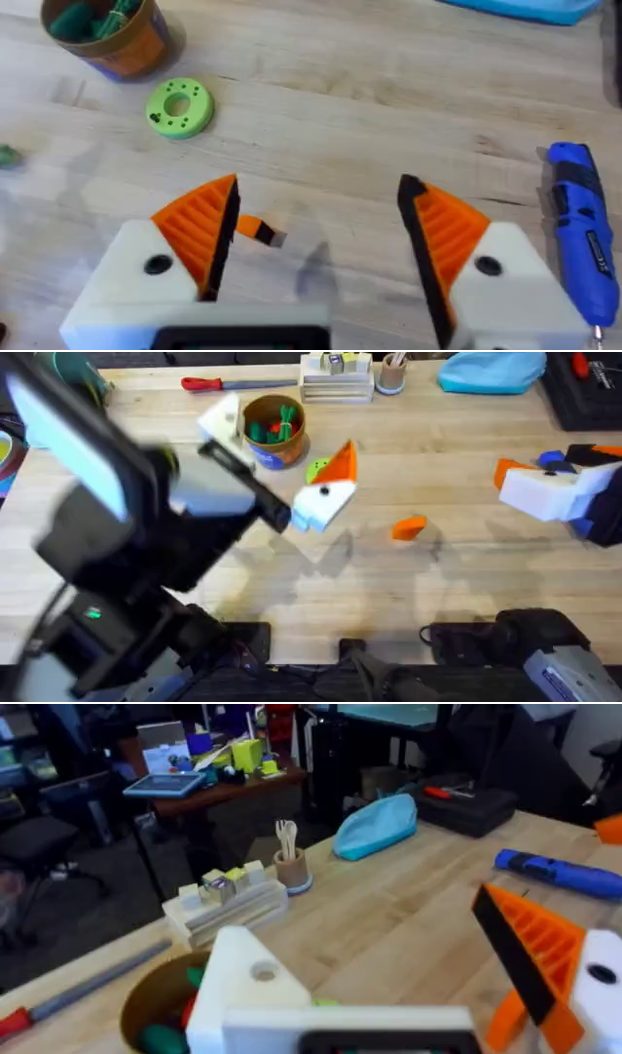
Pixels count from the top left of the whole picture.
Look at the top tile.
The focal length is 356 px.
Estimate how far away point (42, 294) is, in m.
0.435
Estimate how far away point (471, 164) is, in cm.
45.5
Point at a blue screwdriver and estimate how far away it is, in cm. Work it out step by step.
Location: (575, 233)
Edge pixels: (571, 143), (596, 326)
Apparent size = √((596 - 571)² + (326 - 143)²) = 185 px
Physical size ≈ 20.0 cm
Distance = focal length · physical size / apparent size = 356 · 20.0 / 185 = 38.5 cm
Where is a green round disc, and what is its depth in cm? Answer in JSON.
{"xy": [180, 107], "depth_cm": 50.3}
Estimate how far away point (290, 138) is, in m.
0.482
